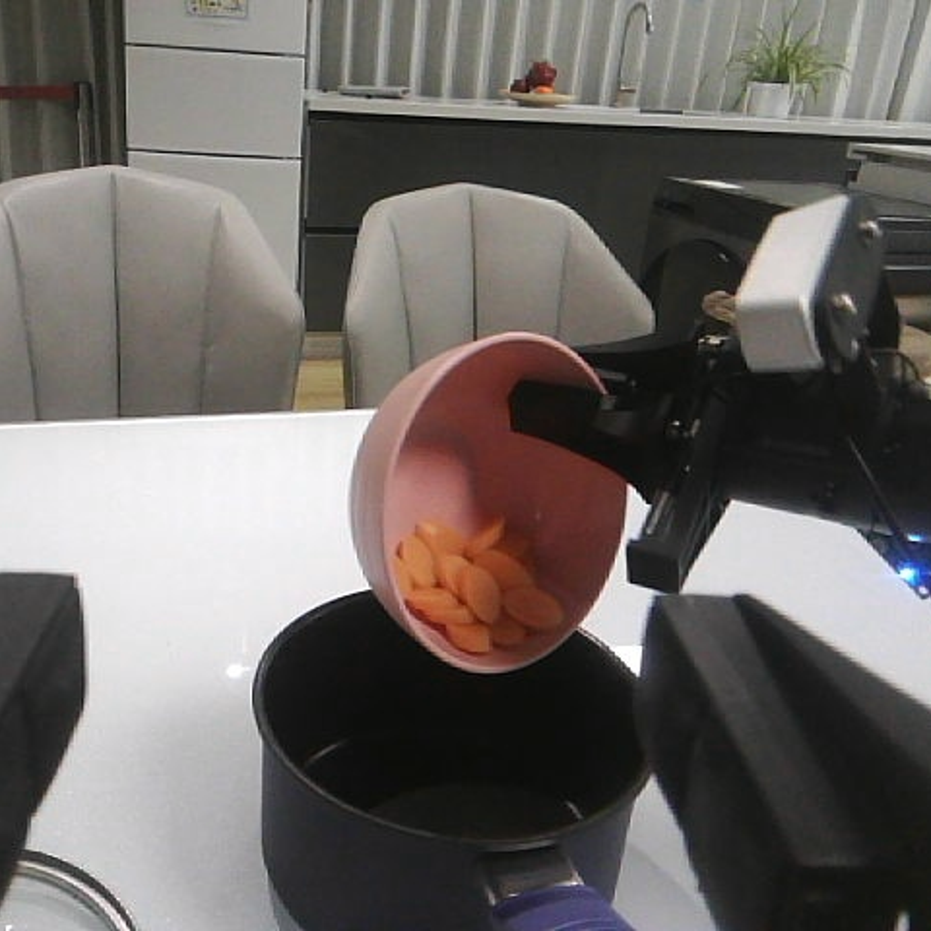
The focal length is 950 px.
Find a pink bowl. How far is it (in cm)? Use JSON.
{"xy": [439, 456], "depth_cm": 41.7}
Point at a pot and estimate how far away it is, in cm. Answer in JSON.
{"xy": [421, 780], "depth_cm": 48.0}
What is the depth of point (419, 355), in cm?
142.3
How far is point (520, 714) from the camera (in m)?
0.48
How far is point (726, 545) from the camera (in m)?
0.74
